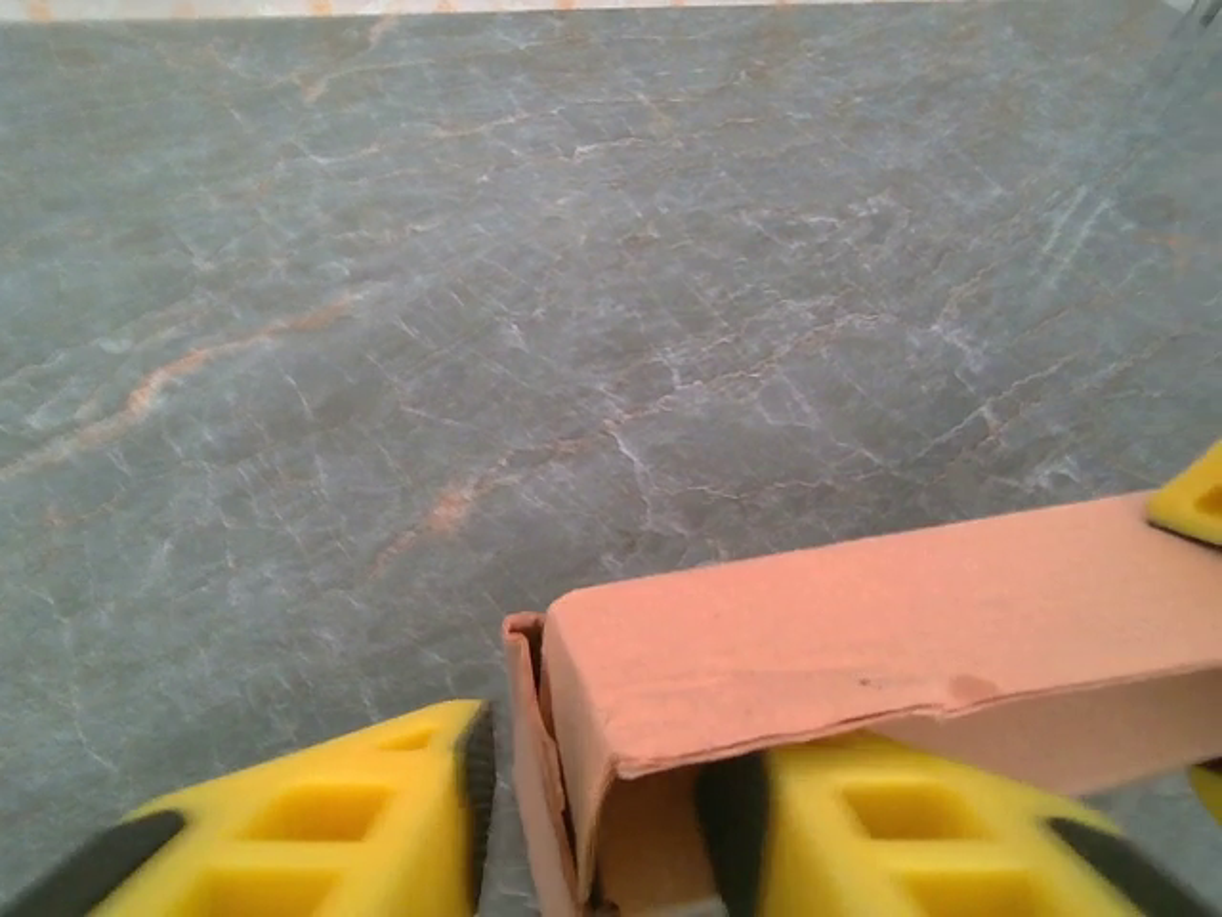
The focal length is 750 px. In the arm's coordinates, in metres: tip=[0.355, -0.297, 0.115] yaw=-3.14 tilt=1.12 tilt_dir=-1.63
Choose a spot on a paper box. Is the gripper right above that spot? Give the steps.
Paper box: at (1041, 644)
Spot straight below the gripper: (611, 738)
Gap right in the image ≈ 0.048 m
Gap up in the image ≈ 0.006 m
Image right, in the arm's axes = (cos(yaw), sin(yaw)) = (cos(-3.14), sin(-3.14)) = (-1.000, -0.002)
Image up, in the arm's axes = (-sin(yaw), cos(yaw)) = (0.002, -1.000)
Move = gap right * image right + gap up * image up = 0.048 * (-1.000, -0.002) + 0.006 * (0.002, -1.000) = (-0.048, -0.006) m
Goal = tip + move = (0.355, -0.297) + (-0.048, -0.006) = (0.307, -0.303) m
Length of the move = sqrt((-0.048)^2 + (-0.006)^2) = 0.048 m
Lined up (within 0.02 m)? 0.048 >= 0.02, so no
